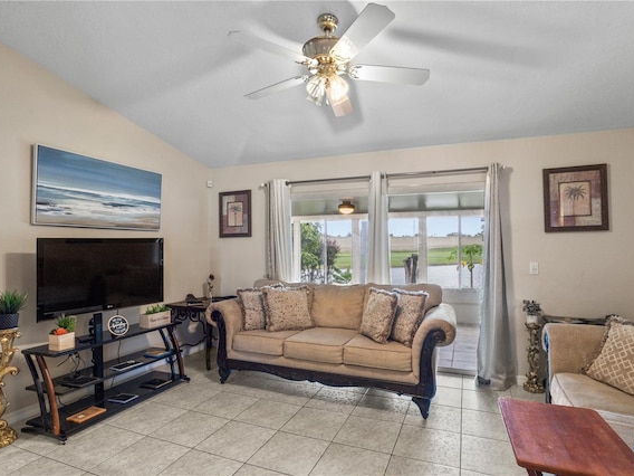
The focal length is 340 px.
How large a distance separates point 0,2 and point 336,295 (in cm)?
339

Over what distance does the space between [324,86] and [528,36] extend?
130 cm

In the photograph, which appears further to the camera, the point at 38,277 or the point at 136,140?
the point at 136,140

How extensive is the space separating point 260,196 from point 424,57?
267cm

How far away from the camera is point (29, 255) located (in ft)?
9.28

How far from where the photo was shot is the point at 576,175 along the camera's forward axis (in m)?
3.16

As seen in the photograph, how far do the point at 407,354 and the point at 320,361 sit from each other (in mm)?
749

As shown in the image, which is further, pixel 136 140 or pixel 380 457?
pixel 136 140

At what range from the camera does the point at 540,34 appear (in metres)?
2.07

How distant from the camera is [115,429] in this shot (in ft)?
8.62

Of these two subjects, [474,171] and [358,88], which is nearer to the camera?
[358,88]

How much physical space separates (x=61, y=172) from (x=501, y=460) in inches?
158

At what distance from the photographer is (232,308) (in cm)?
347

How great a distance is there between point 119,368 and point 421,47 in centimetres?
349

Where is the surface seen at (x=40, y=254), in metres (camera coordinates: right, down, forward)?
(-2.08, 0.12, 2.63)

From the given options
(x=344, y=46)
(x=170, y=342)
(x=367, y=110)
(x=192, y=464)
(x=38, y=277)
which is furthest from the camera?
(x=170, y=342)

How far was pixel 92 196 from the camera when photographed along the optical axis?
10.7ft

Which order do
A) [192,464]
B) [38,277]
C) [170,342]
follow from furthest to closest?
[170,342]
[38,277]
[192,464]

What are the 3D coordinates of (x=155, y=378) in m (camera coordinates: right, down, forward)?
(-1.62, 1.41, 3.50)

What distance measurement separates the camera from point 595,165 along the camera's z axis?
3.10 metres

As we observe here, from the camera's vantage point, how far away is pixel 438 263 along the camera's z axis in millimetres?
4155

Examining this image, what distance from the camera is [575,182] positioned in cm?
317

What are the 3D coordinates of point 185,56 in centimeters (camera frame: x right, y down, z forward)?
(-98, -136, 261)
